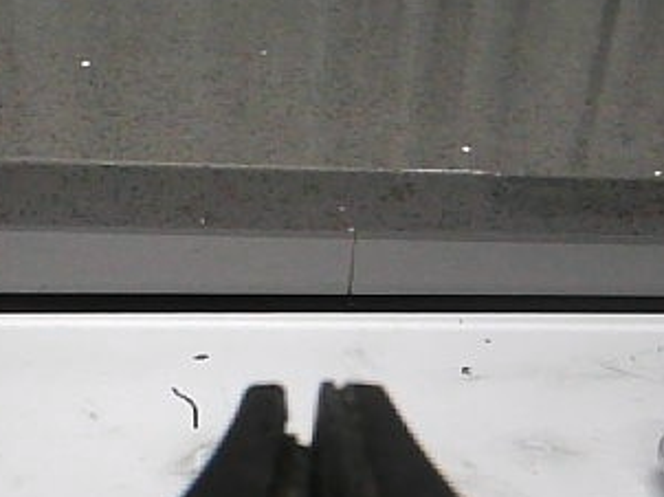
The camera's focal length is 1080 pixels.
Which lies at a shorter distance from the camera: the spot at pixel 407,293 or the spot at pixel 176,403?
The spot at pixel 176,403.
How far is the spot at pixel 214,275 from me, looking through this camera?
61.8 cm.
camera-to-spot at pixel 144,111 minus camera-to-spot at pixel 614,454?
9.2 cm.
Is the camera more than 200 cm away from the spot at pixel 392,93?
No.
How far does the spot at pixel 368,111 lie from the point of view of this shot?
66.5 cm.
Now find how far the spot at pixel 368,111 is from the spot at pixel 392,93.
3.7 cm.
